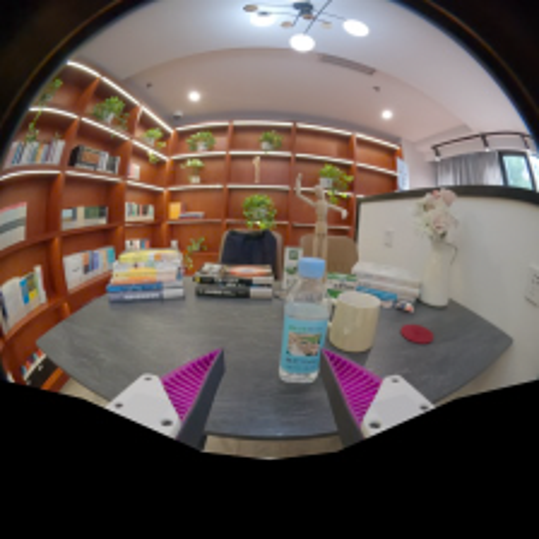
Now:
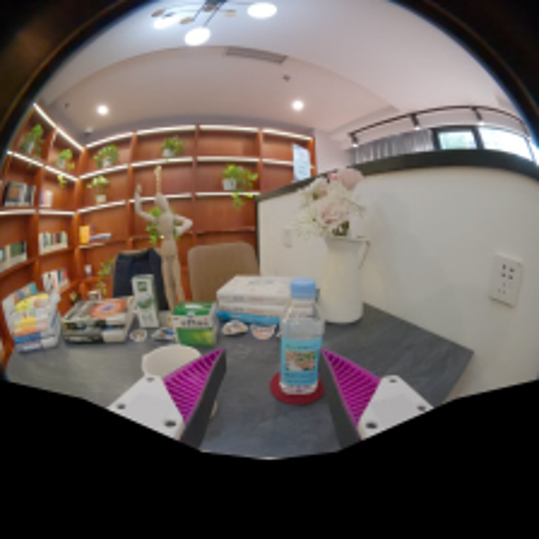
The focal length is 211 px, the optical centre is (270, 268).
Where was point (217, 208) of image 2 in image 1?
hidden
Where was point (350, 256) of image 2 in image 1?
[446, 255]
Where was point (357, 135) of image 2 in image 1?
[438, 149]
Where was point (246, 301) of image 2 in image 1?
[373, 279]
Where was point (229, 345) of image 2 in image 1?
hidden
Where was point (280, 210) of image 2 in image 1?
[382, 213]
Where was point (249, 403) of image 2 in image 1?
[390, 340]
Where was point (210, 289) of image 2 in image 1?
hidden
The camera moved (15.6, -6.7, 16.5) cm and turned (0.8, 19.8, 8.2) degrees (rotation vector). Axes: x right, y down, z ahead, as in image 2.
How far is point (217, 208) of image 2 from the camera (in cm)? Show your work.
Same point in image 1: hidden, so can't triangulate
Depth ≈ 237.9 cm
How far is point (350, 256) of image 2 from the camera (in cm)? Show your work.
Same point in image 1: (446, 255)
Lens distortion: too large to triangulate
Depth ≈ 45.8 cm
